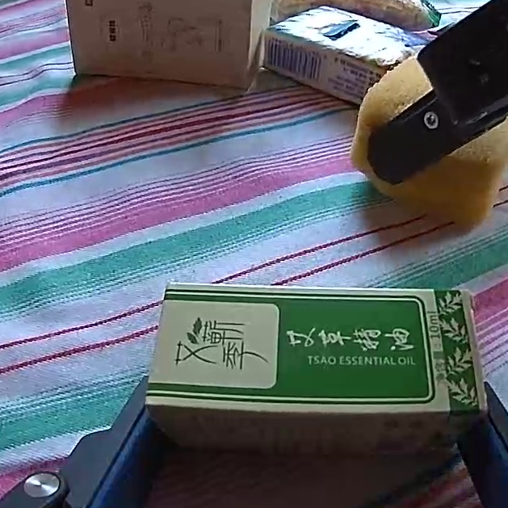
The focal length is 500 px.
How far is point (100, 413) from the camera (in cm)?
11.4
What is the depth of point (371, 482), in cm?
10.9
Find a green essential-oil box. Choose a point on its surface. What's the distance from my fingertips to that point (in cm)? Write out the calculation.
Where the fingertips would meet: pixel (314, 383), depth ≈ 13.1 cm
Green essential-oil box: pixel (318, 370), depth ≈ 9.7 cm
Forward = object depth - fingertip depth = 9.7 - 13.1 = -3.4 cm
Right of the fingertips ≈ 0.1 cm
Down from the fingertips ≈ -1.2 cm
Straight-line distance = √(forward² + right² + down²) = √((-3.4)² + 0.1² + (-1.2)²) = 3.6 cm
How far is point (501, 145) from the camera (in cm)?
16.1
